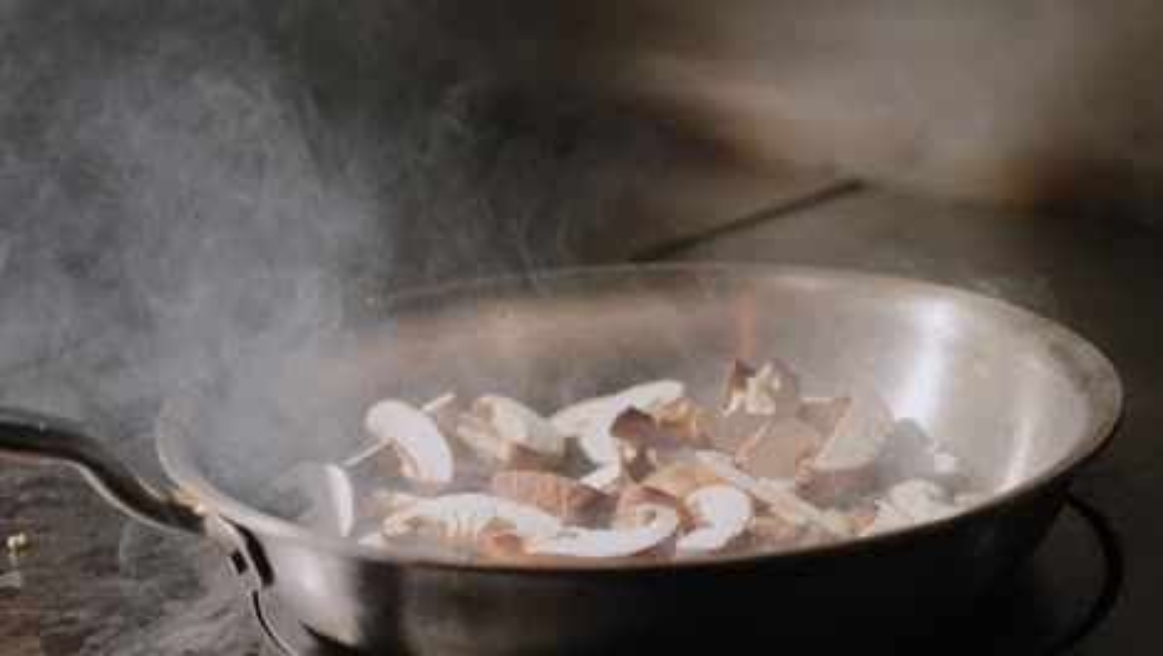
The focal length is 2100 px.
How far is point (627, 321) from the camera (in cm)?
75.1
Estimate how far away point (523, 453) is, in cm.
68.2
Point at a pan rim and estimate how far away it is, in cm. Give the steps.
Location: (1059, 470)
Edge pixels: (180, 485), (1119, 396)
Span in pixels = √((1119 − 180)² + (485 − 396)²) = 943 px
Actual span ≈ 25.7 cm
Distance = focal length × actual span / span in pixels = 2100 × 25.7 / 943 = 57.2 cm
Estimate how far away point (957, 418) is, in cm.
69.0
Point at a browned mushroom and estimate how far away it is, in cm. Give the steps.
Location: (552, 495)
Edge pixels: (493, 480), (612, 508)
Span in pixels = √((612 − 493)² + (508 − 480)²) = 122 px
Actual span ≈ 3.7 cm
Distance = focal length × actual span / span in pixels = 2100 × 3.7 / 122 = 63.7 cm
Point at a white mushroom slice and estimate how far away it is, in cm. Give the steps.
Location: (473, 518)
Edge pixels: (383, 520), (562, 525)
Span in pixels = √((562 − 383)² + (525 − 520)²) = 179 px
Actual span ≈ 5.3 cm
Distance = focal length × actual span / span in pixels = 2100 × 5.3 / 179 = 62.2 cm
